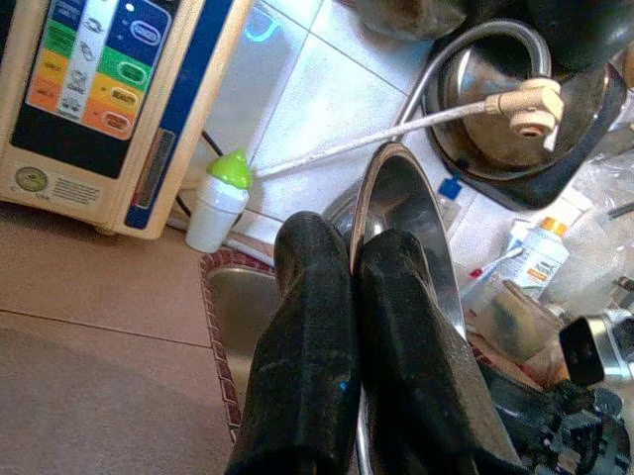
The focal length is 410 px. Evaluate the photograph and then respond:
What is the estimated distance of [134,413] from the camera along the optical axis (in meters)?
0.210

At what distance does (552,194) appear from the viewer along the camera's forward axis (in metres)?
0.675

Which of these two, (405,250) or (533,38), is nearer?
(405,250)

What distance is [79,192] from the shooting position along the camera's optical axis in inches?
12.07

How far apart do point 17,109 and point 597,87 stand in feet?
2.195

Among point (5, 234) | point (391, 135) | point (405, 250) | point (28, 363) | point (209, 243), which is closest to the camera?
point (405, 250)

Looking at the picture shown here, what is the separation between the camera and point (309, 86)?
51.0 centimetres

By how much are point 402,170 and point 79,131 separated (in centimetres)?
24.3

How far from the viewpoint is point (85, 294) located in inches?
10.95

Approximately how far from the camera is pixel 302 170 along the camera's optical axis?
551 mm

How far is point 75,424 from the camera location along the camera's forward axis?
190mm

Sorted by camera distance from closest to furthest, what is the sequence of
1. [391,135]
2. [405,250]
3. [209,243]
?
[405,250]
[209,243]
[391,135]

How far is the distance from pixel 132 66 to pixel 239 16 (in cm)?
8.9

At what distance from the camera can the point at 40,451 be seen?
17.2 cm

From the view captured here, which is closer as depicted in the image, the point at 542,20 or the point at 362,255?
the point at 362,255

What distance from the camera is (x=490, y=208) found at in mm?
726

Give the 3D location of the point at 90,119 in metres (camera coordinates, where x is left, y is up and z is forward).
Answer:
(0.168, 0.088, 0.290)

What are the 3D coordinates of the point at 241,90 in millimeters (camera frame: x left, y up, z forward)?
(95, 181, 481)

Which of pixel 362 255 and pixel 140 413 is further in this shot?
pixel 140 413

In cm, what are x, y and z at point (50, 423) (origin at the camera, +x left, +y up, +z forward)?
(12.5, -8.6, 18.5)

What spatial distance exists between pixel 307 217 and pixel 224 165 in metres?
0.335

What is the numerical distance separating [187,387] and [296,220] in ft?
0.622

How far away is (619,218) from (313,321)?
0.861 metres
